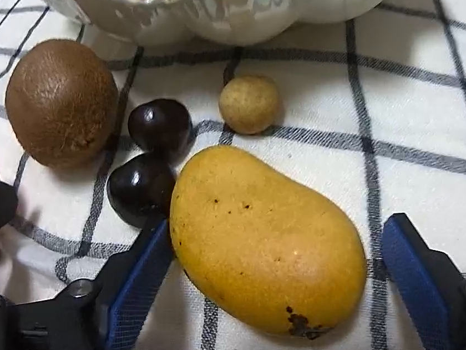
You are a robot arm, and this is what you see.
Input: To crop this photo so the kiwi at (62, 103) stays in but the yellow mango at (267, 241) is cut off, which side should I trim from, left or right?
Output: Right
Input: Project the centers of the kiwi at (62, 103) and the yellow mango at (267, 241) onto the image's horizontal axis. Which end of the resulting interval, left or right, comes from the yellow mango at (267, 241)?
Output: Right
